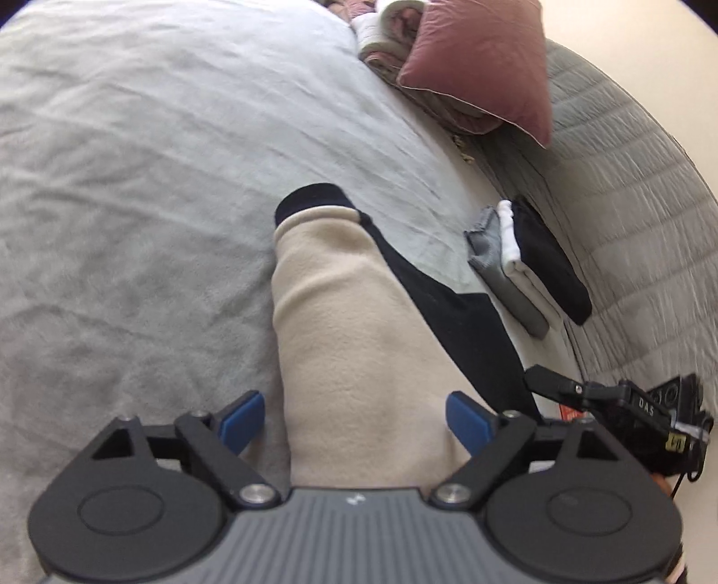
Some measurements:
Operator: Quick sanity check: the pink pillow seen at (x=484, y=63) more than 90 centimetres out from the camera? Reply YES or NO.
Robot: NO
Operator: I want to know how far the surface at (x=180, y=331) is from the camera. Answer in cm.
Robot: about 13.5 centimetres
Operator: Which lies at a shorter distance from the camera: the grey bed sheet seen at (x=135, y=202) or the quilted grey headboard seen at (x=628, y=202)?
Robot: the grey bed sheet
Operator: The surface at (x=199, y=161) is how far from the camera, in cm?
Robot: about 18.5 centimetres
